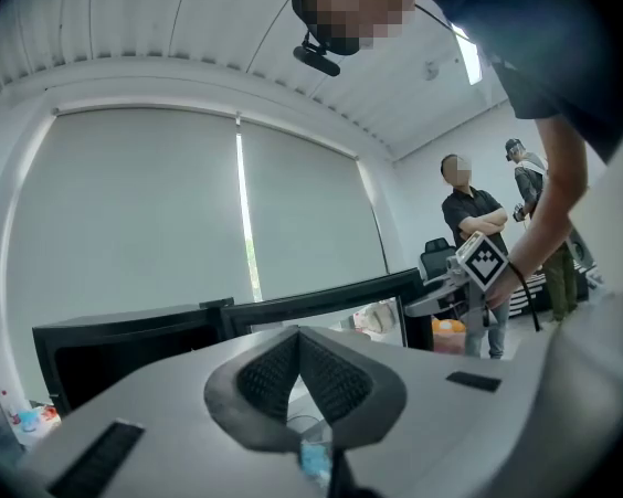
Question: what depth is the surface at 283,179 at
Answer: 1432 mm

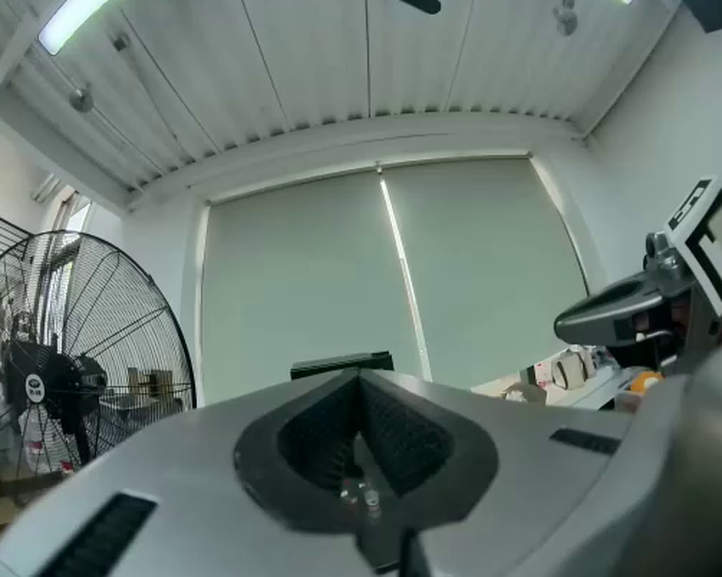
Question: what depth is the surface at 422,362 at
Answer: 1556 mm

